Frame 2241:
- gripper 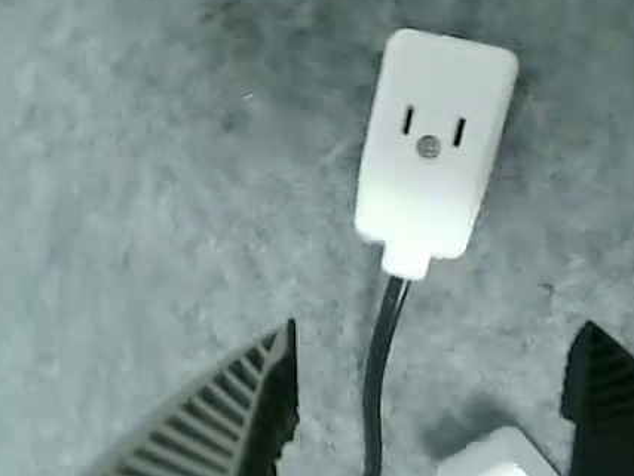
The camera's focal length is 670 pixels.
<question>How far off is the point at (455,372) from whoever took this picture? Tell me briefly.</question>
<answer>The depth is 19 centimeters.</answer>
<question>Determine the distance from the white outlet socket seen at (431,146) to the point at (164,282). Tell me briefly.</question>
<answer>Roughly 11 centimeters in a straight line.</answer>
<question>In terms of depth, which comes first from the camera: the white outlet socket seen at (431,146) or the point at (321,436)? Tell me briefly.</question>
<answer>The white outlet socket seen at (431,146) sits closer.</answer>
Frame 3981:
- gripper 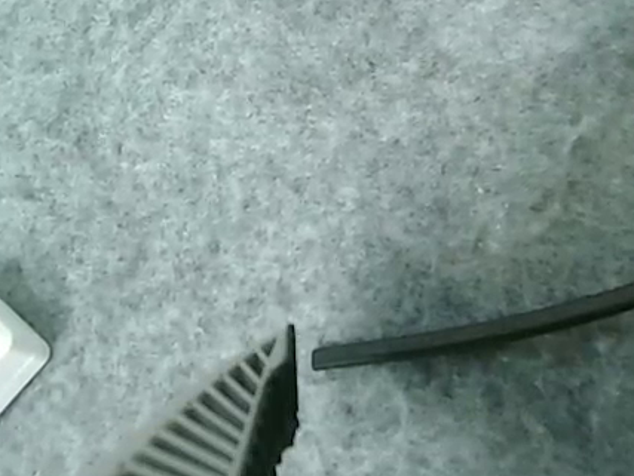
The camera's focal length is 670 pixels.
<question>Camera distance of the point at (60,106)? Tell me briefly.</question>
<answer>Its depth is about 21 centimeters.</answer>
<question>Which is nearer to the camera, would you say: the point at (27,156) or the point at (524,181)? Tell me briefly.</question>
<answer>Going with the point at (524,181).</answer>
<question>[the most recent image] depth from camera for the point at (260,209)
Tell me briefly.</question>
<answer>That's 18 centimeters.</answer>
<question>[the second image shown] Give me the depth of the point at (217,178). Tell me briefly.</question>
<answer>Its depth is about 18 centimeters.</answer>
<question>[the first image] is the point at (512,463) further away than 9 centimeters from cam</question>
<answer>Yep.</answer>
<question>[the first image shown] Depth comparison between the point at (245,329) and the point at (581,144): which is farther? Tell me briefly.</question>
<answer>The point at (245,329).</answer>
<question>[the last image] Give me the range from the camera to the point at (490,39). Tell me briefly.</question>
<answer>16 centimeters or so.</answer>
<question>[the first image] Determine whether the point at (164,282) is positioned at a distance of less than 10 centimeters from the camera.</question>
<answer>Nope.</answer>
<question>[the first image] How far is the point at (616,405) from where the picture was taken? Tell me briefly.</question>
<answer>10 centimeters from the camera.</answer>
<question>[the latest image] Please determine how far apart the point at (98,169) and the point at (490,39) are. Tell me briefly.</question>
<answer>approx 12 centimeters</answer>
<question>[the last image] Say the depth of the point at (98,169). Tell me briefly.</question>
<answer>The point at (98,169) sits about 20 centimeters away.</answer>
